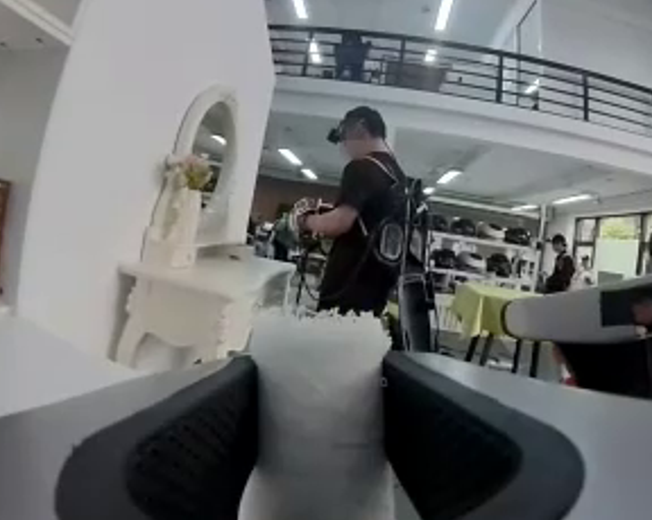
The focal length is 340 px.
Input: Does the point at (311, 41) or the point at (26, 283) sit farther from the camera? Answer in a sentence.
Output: Between the point at (311, 41) and the point at (26, 283), the more distant from the lens is the point at (311, 41).
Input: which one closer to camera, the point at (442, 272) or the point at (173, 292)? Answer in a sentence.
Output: The point at (442, 272) and the point at (173, 292) differ in depth, and the closer of them is the point at (173, 292).
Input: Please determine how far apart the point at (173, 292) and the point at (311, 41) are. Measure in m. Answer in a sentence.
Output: The segment joining the point at (173, 292) and the point at (311, 41) has a length of 4.20 m.
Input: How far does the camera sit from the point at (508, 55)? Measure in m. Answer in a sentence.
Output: The camera depth at the point at (508, 55) is 3.74 m.
